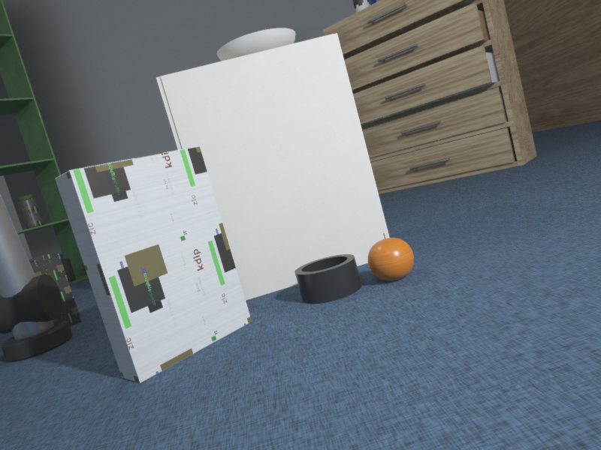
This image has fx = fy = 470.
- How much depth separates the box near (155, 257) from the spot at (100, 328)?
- about 33.9 centimetres
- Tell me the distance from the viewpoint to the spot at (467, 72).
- about 169.2 centimetres
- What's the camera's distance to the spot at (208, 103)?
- about 82.4 centimetres
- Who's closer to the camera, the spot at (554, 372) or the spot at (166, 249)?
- the spot at (554, 372)
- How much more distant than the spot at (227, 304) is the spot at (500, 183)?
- about 74.0 centimetres
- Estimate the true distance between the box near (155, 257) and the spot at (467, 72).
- about 146.0 centimetres
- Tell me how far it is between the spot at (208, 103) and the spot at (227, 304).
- about 36.1 centimetres
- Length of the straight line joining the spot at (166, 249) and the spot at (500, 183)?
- about 113.4 centimetres
